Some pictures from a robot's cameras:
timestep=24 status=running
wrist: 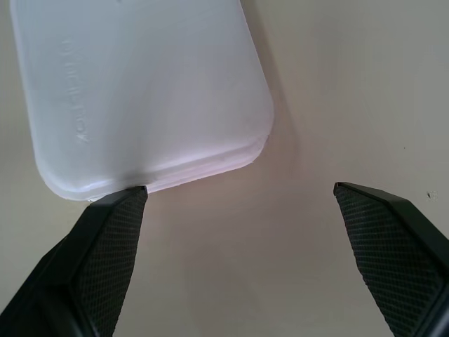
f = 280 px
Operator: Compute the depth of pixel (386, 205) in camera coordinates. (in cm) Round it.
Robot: 7 cm
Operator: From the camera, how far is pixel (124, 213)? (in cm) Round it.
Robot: 8 cm
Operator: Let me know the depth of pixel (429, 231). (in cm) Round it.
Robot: 6 cm
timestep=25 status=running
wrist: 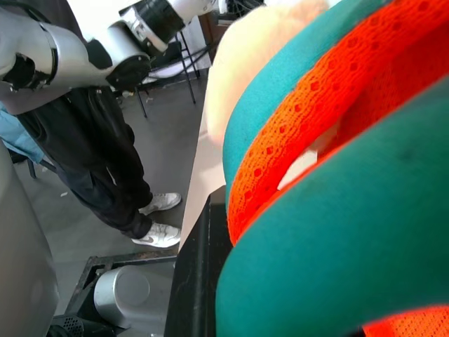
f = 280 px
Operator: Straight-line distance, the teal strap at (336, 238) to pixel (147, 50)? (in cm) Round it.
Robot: 36 cm
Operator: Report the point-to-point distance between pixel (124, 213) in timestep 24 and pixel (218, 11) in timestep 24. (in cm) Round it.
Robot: 8 cm
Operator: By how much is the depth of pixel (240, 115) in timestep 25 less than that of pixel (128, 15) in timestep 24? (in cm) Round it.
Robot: 4 cm
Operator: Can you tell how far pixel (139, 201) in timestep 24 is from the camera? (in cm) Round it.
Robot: 8 cm
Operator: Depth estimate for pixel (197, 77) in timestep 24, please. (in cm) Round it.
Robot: 10 cm
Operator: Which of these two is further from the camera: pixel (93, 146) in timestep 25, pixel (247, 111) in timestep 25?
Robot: pixel (93, 146) in timestep 25
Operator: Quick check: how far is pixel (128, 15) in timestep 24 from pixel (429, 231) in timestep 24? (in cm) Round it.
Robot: 11 cm
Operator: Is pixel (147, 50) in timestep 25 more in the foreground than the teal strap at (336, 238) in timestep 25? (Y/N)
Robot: N
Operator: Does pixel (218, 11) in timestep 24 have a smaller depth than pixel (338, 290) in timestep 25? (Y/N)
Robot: N
